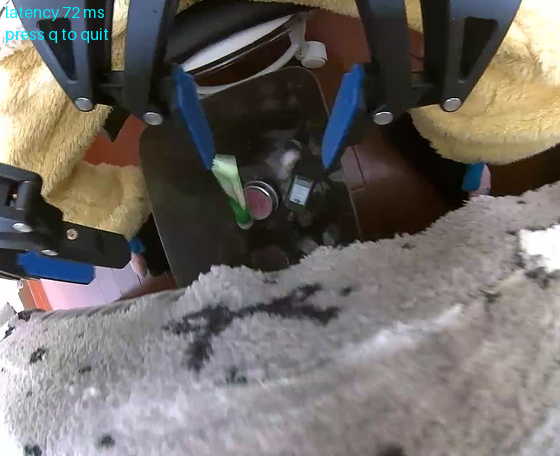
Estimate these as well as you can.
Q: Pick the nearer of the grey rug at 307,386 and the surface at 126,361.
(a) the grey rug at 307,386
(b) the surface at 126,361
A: (a) the grey rug at 307,386
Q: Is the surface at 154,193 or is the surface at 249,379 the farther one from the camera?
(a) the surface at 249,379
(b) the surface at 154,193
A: (b) the surface at 154,193
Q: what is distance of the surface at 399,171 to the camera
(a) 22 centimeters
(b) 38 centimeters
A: (b) 38 centimeters
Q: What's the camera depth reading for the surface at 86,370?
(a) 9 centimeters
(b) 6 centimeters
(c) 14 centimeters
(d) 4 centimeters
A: (a) 9 centimeters
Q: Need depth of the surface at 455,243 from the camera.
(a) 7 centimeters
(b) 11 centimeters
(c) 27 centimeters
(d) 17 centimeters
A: (b) 11 centimeters
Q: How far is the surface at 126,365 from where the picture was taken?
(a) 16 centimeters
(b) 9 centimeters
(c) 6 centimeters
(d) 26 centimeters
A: (b) 9 centimeters
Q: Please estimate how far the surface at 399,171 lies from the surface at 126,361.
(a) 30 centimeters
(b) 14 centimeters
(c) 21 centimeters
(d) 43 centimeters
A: (d) 43 centimeters
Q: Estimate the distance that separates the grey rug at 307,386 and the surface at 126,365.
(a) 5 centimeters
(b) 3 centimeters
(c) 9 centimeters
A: (c) 9 centimeters
